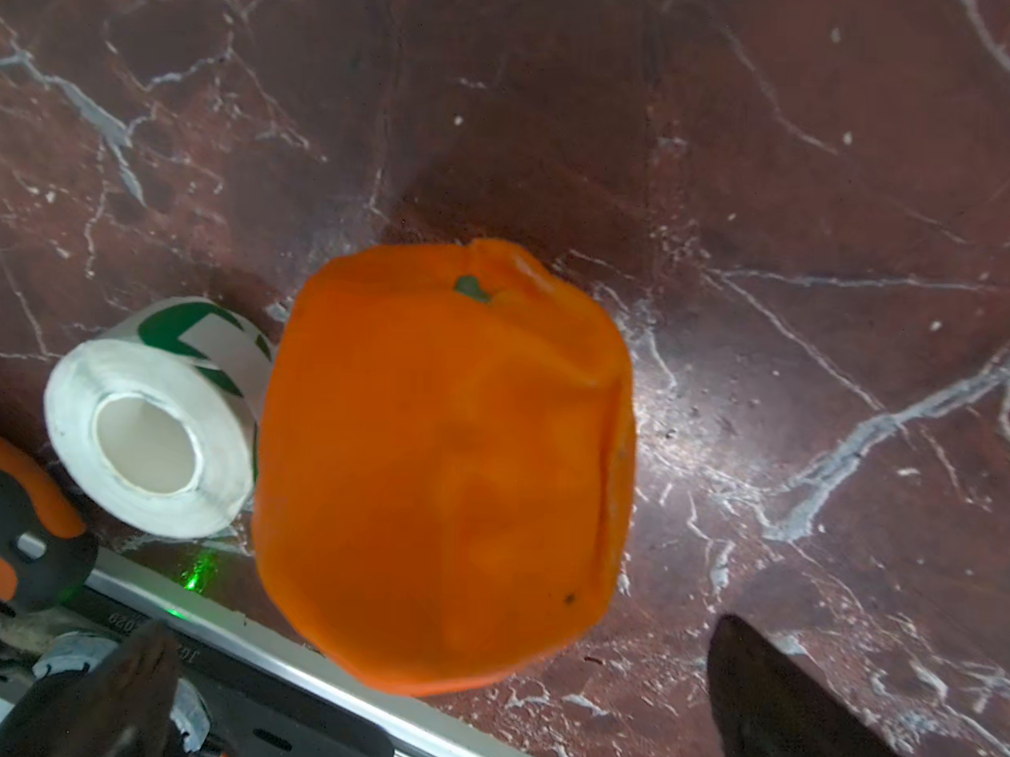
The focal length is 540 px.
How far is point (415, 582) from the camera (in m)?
0.077
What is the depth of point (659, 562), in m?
0.153
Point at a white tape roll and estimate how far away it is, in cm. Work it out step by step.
Location: (148, 421)
Opposite edges: (136, 528), (169, 300)
Apparent size = sqrt((169 - 136)^2 + (528 - 300)^2) = 230 px
Physical size ≈ 5.7 cm
Depth = focal length * physical size / apparent size = 540 * 5.7 / 230 = 13.4 cm
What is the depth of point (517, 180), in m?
0.119
